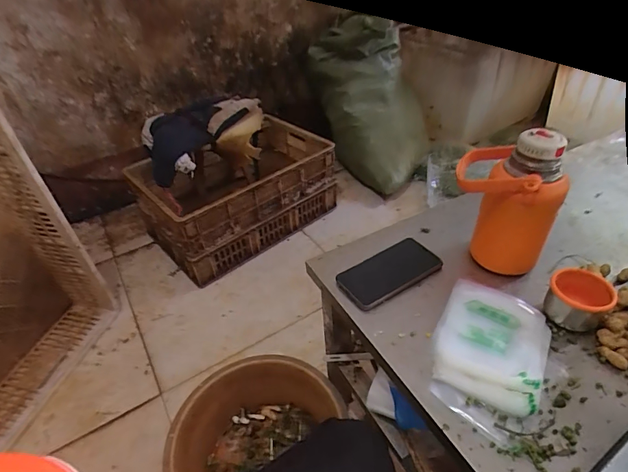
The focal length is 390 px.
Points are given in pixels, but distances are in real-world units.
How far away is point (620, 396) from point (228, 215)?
3.459 ft

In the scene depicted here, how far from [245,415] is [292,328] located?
272 mm

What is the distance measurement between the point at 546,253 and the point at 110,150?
1650 millimetres

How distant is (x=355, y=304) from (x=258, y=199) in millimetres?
791

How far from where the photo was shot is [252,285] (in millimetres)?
1279

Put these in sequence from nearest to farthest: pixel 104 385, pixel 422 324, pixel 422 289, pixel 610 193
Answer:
1. pixel 422 324
2. pixel 422 289
3. pixel 610 193
4. pixel 104 385

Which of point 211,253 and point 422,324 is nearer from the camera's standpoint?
point 422,324

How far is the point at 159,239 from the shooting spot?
1.468 meters

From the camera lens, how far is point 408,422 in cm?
58.3

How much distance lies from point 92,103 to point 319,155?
93.9 centimetres

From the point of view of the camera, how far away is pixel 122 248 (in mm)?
1506

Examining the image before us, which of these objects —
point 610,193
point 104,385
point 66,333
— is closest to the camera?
point 610,193

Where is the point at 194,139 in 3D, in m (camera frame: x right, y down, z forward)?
(-0.340, -0.274, 1.115)

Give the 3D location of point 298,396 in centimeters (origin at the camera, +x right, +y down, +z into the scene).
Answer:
(-3.5, 36.8, 89.9)

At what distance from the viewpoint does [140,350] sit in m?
1.096

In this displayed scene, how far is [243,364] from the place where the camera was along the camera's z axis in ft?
2.840

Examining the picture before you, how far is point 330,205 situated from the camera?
155.3 centimetres

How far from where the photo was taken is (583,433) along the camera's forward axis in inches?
16.01

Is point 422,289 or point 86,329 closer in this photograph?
point 422,289

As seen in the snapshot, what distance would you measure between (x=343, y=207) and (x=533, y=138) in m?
1.090

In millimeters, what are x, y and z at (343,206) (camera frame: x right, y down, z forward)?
(116, -116, 1564)

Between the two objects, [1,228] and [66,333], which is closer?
[1,228]

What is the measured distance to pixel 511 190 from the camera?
1.634ft
